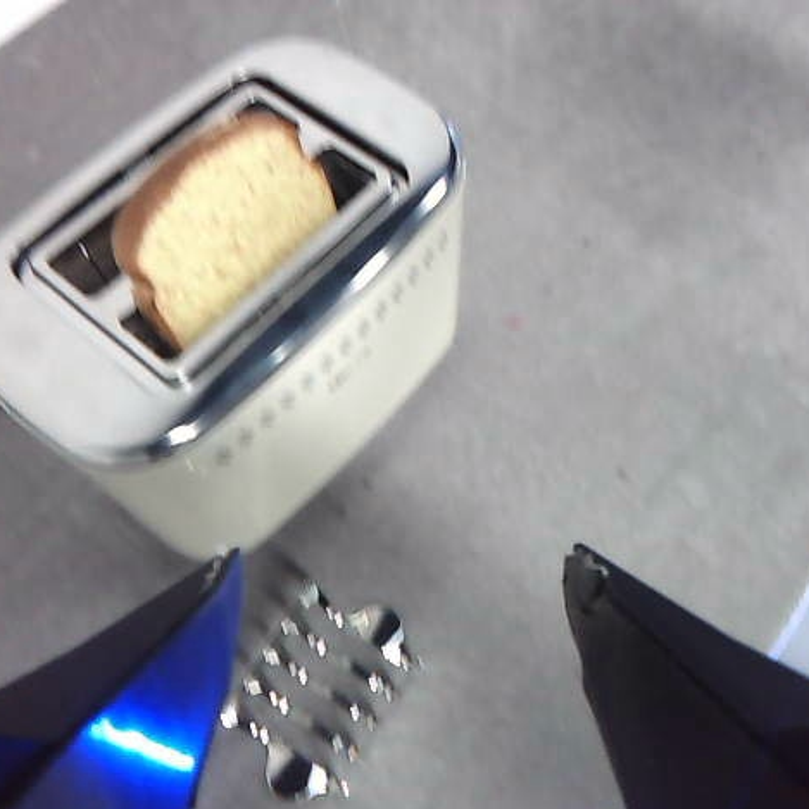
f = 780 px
(1) Select the object that is smaller in real life: the bread or the toaster.
Solution: the bread
(2) Toward the bread located at 228,207, how far does the toaster located at 213,438 need to go in each camera direction: left/right, up/down, forward/back?
Solution: right 0.3 inches; up 4.1 inches; back 0.0 inches
